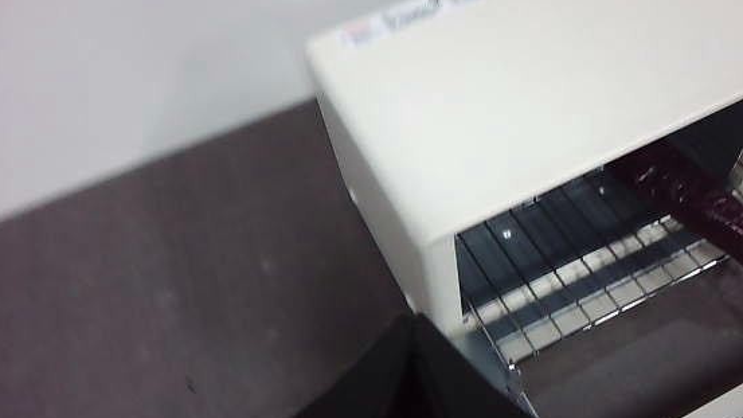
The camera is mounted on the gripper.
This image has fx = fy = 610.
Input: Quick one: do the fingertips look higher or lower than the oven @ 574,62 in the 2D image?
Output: lower
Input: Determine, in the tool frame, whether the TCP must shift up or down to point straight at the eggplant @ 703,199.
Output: down
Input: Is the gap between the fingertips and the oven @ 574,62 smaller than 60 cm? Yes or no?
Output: yes
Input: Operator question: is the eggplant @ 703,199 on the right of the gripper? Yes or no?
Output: yes
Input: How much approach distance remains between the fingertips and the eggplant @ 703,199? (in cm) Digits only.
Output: 31.0
